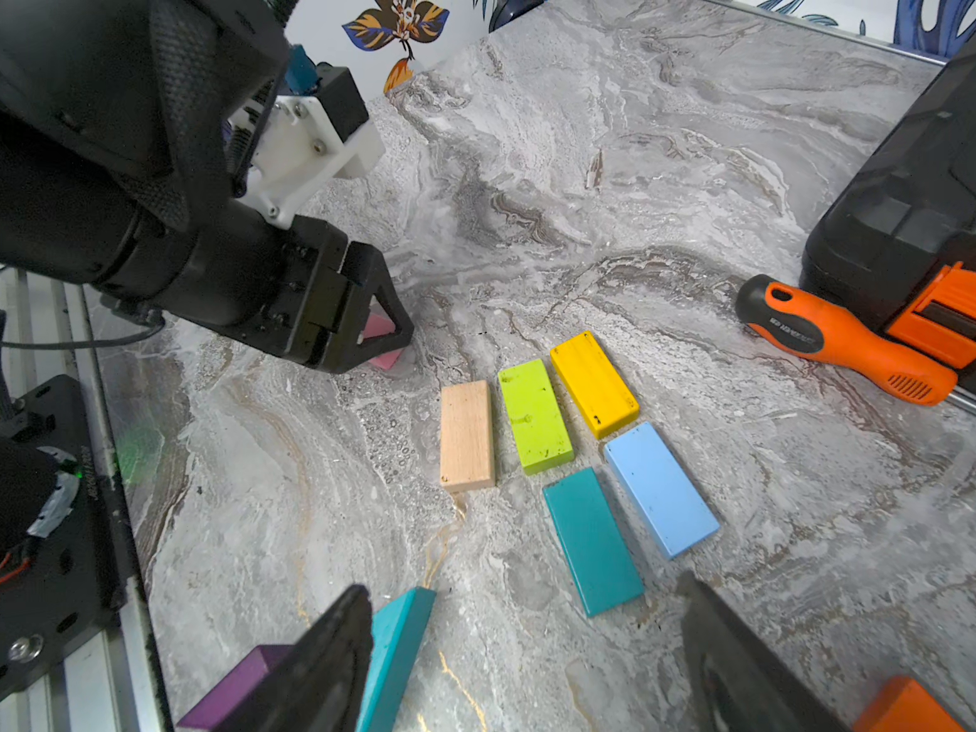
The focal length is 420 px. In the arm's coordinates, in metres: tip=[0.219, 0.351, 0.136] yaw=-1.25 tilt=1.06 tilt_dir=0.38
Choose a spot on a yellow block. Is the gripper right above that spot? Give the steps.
Yellow block: at (594, 384)
Where the gripper would land: (560, 642)
Offset right in the image ≈ 0.025 m
Offset up in the image ≈ 0.122 m
Image right, in the arm's axes = (cos(yaw), sin(yaw)) = (cos(-1.25), sin(-1.25)) = (0.315, -0.949)
Image up, in the arm's axes = (-sin(yaw), cos(yaw)) = (0.949, 0.315)
Move = offset right × image right + offset up × image up = 0.025 × (0.315, -0.949) + 0.122 × (0.949, 0.315) = (0.124, 0.015) m
New position = tip + move = (0.219, 0.351) + (0.124, 0.015) = (0.343, 0.366) m
Length of the move = √(0.124² + 0.015²) = 0.125 m
Lined up (within 0.02 m)? 0.125 ≥ 0.02, so no
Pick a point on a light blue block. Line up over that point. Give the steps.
Light blue block: at (658, 490)
Where the gripper would land: (560, 642)
Offset right in the image ≈ 0.053 m
Offset up in the image ≈ 0.061 m
Image right, in the arm's axes = (cos(yaw), sin(yaw)) = (cos(-1.25), sin(-1.25)) = (0.315, -0.949)
Image up, in the arm's axes = (-sin(yaw), cos(yaw)) = (0.949, 0.315)
Move = offset right × image right + offset up × image up = 0.053 × (0.315, -0.949) + 0.061 × (0.949, 0.315) = (0.075, -0.031) m
New position = tip + move = (0.219, 0.351) + (0.075, -0.031) = (0.294, 0.320) m
Length of the move = √(0.075² + (-0.031)²) = 0.081 m
Lined up before moving (within 0.02 m)? 0.081 ≥ 0.02, so no
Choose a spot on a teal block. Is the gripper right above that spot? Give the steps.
Teal block: at (591, 542)
Where the gripper would land: (560, 642)
Offset right in the image ≈ 0.017 m
Offset up in the image ≈ 0.039 m
Image right, in the arm's axes = (cos(yaw), sin(yaw)) = (cos(-1.25), sin(-1.25)) = (0.315, -0.949)
Image up, in the arm's axes = (-sin(yaw), cos(yaw)) = (0.949, 0.315)
Move = offset right × image right + offset up × image up = 0.017 × (0.315, -0.949) + 0.039 × (0.949, 0.315) = (0.042, -0.004) m
New position = tip + move = (0.219, 0.351) + (0.042, -0.004) = (0.261, 0.347) m
Length of the move = √(0.042² + (-0.004)²) = 0.042 m
Lined up (within 0.02 m)? 0.042 ≥ 0.02, so no
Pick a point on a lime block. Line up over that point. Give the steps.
Lime block: at (536, 416)
Where the gripper would land: (560, 642)
Offset right in the image ≈ -0.009 m
Offset up in the image ≈ 0.103 m
Image right, in the arm's axes = (cos(yaw), sin(yaw)) = (cos(-1.25), sin(-1.25)) = (0.315, -0.949)
Image up, in the arm's axes = (-sin(yaw), cos(yaw)) = (0.949, 0.315)
Move = offset right × image right + offset up × image up = -0.009 × (0.315, -0.949) + 0.103 × (0.949, 0.315) = (0.095, 0.041) m
New position = tip + move = (0.219, 0.351) + (0.095, 0.041) = (0.314, 0.392) m
Length of the move = √(0.095² + 0.041²) = 0.103 m
Lined up before moving (within 0.02 m)? 0.103 ≥ 0.02, so no
